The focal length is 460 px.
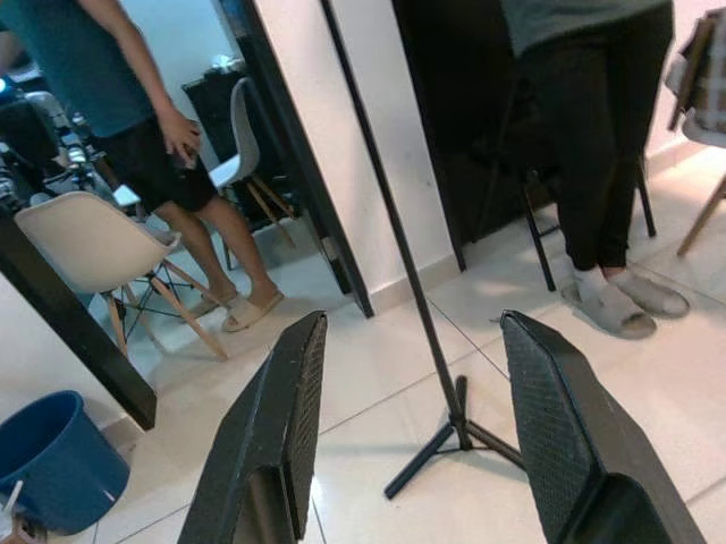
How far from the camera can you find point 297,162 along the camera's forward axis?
1.273m

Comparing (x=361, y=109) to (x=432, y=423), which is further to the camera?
(x=432, y=423)

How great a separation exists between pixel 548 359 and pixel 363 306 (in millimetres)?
1378

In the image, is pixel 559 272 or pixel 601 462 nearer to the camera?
pixel 601 462

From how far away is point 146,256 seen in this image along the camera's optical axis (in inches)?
51.73

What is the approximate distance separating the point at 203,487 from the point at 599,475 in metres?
0.058

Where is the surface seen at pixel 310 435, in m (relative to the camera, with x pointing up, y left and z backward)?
(-0.034, 0.010, -0.091)

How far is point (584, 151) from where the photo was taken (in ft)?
3.332

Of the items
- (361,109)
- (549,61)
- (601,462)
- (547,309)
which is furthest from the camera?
(547,309)

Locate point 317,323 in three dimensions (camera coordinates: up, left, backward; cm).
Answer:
(-1.5, 1.1, -11.6)

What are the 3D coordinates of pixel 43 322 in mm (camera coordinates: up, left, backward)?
(-145, 799, -1162)

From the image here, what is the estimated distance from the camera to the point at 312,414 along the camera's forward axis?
0.303 feet

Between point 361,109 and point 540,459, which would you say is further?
point 361,109

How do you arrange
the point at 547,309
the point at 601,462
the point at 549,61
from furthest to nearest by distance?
the point at 547,309
the point at 549,61
the point at 601,462

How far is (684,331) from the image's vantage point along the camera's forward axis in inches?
43.98

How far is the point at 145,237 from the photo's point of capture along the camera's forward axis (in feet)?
4.263

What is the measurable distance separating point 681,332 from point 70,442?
4.803 feet

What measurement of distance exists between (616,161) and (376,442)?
862 mm

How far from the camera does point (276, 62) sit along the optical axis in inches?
44.67

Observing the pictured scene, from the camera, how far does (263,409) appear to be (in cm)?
7.7

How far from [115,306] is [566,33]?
1.435 meters

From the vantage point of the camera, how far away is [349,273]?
4.566ft

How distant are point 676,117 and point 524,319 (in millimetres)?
1271
